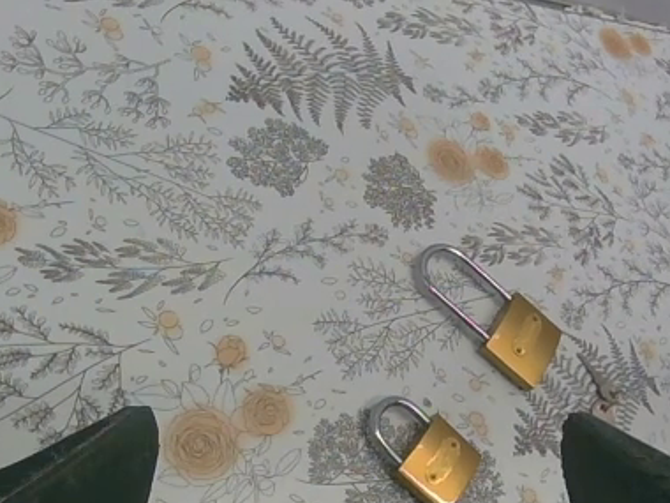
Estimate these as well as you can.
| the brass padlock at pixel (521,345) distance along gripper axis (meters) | 0.216 |
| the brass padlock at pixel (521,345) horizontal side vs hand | right |
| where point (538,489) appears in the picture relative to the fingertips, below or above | below |
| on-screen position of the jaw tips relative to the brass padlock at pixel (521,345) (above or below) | below |
